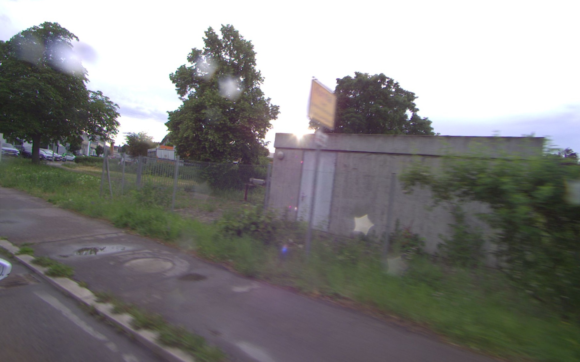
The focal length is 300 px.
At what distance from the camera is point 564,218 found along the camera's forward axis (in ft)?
13.2

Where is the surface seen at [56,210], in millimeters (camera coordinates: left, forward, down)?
(6013, 7637, 535)

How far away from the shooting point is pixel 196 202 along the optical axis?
48.1 feet

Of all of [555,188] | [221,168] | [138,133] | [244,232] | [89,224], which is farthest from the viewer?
[138,133]

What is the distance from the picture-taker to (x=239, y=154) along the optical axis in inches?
829

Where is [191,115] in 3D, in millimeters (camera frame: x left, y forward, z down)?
(6581, 19762, -4703)

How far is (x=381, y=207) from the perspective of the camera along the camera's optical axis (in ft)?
28.8

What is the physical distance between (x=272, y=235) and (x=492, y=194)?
12.8 feet

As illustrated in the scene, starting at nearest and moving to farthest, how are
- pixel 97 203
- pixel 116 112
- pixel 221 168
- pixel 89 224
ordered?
pixel 89 224, pixel 97 203, pixel 221 168, pixel 116 112

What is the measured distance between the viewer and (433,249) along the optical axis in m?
8.01

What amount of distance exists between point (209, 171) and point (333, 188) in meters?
13.0

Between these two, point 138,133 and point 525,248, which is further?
point 138,133

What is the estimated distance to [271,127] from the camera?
21.4 metres

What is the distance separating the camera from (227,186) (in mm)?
21876

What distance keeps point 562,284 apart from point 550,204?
1040 mm

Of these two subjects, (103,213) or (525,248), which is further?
(103,213)

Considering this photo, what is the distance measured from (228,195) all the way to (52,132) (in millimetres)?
17008

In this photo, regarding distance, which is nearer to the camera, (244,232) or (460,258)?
(244,232)

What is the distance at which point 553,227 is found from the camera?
13.7ft

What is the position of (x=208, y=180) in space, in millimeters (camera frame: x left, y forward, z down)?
(5608, 20241, -579)

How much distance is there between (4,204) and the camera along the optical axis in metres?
7.64

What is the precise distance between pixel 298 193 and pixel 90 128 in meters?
24.5

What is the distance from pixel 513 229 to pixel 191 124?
62.1 ft
